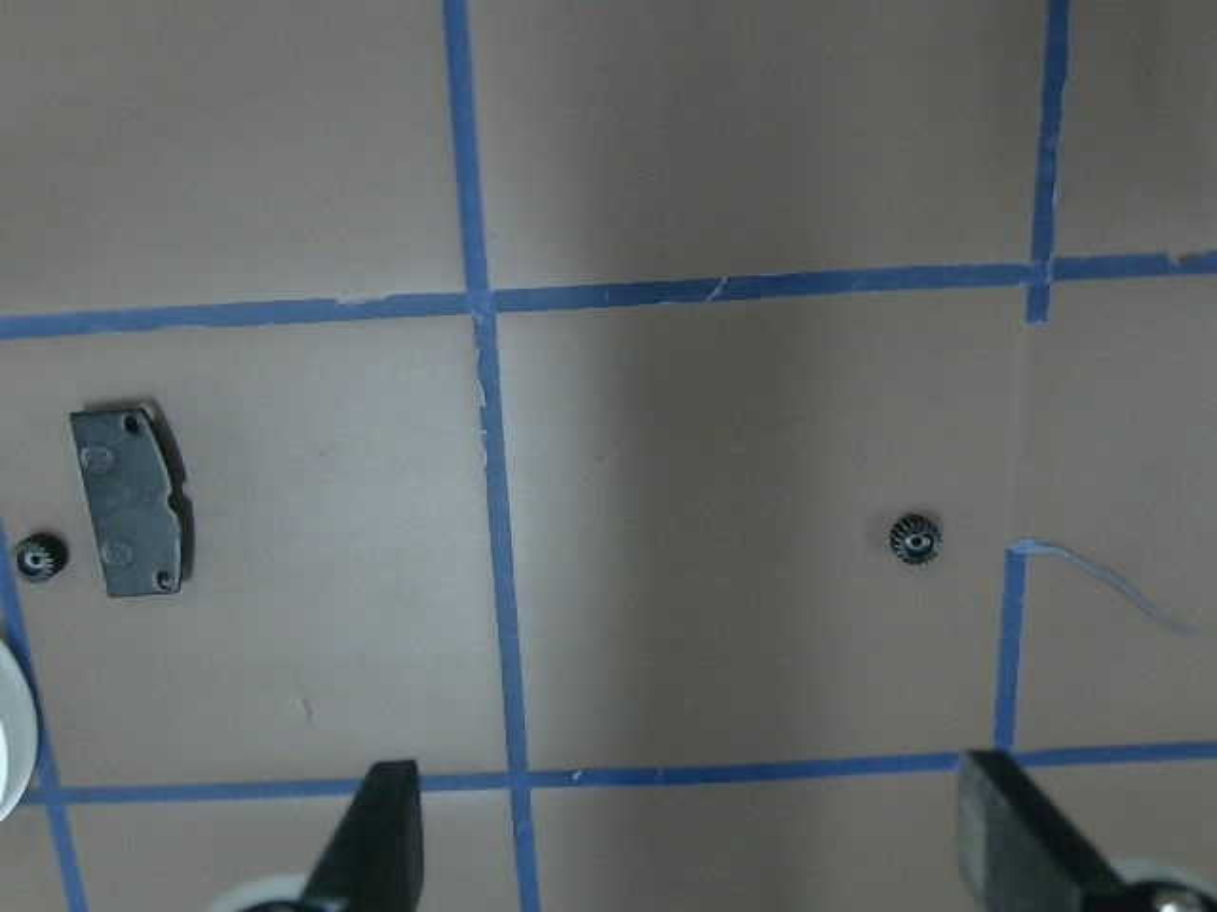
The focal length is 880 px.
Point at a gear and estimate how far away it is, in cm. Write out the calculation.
Position in the image: (915, 540)
Edges: (890, 539), (940, 539)
Apparent span = 940 - 890 = 50 px
Actual span ~ 2.2 cm
Distance = focal length * actual span / apparent span = 880 * 2.2 / 50 = 38.7 cm
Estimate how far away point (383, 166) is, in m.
0.37
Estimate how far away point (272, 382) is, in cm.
39.8
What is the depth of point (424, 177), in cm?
37.4
